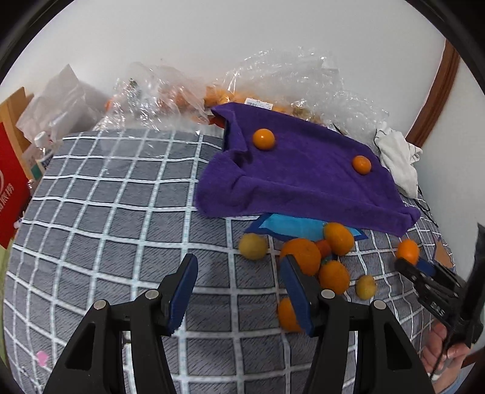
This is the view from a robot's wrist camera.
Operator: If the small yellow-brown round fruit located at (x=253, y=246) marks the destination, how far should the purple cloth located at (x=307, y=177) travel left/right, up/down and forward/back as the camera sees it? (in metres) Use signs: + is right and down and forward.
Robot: [-0.087, +0.081, -0.097]
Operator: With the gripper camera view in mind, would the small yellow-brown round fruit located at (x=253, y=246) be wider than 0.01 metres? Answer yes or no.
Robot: yes
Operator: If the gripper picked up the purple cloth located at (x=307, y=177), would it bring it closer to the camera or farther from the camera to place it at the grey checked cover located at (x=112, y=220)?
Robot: closer
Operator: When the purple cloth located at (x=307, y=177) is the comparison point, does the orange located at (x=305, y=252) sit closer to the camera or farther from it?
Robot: closer
